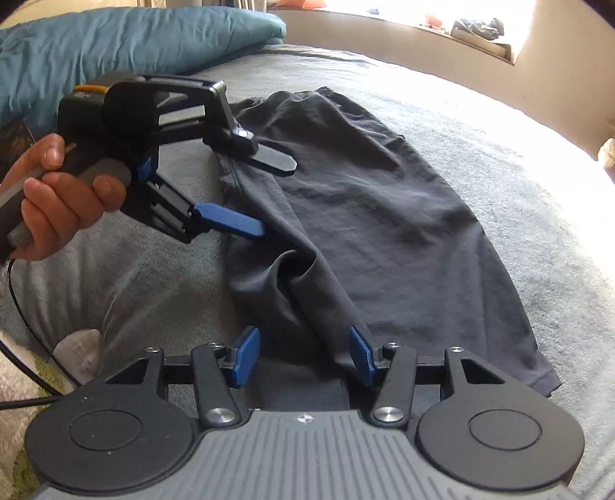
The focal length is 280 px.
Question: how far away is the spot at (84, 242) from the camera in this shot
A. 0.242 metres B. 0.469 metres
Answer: A

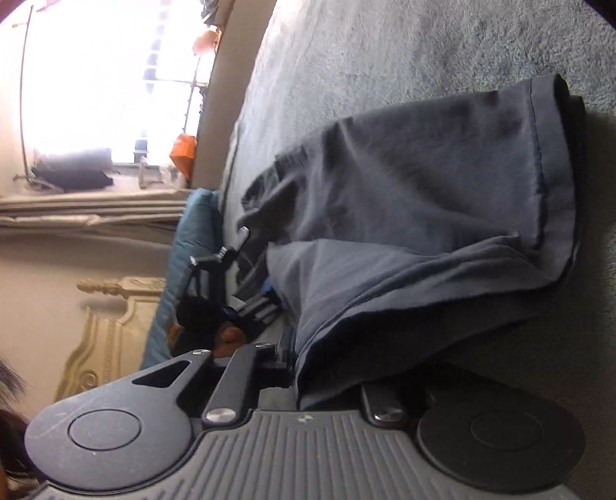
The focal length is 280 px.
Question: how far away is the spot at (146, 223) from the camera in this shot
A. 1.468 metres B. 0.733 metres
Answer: A

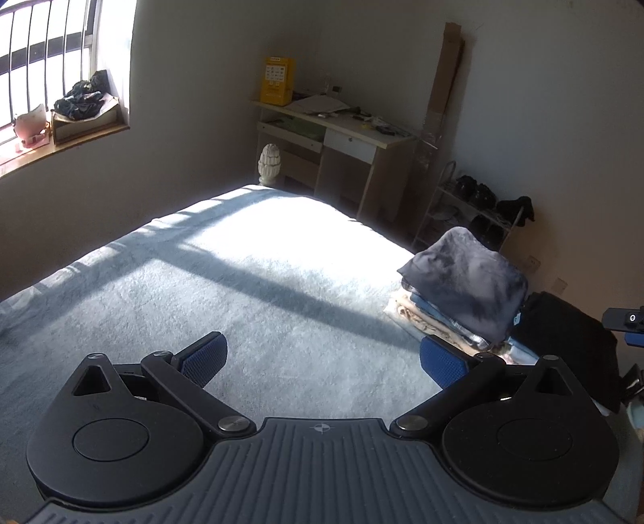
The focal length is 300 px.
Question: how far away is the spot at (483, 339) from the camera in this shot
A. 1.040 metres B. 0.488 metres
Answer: B

